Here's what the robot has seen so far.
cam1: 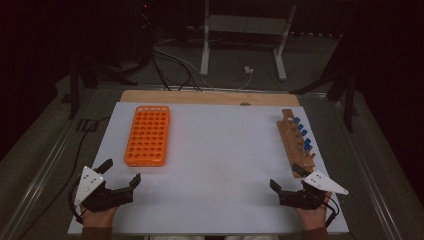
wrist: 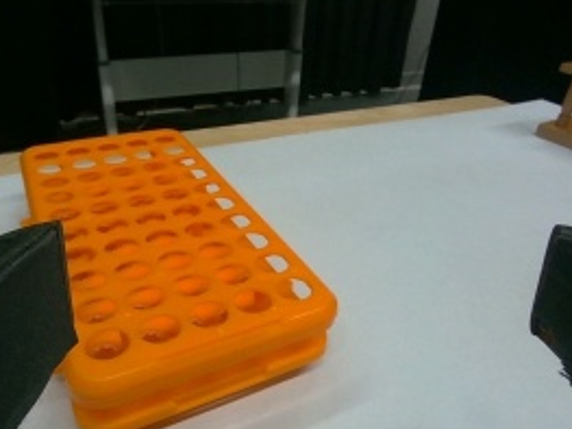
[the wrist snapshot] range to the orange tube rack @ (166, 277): 23cm.
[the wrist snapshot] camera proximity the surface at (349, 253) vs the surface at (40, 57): The surface at (349, 253).
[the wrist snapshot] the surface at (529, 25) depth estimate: 128cm.
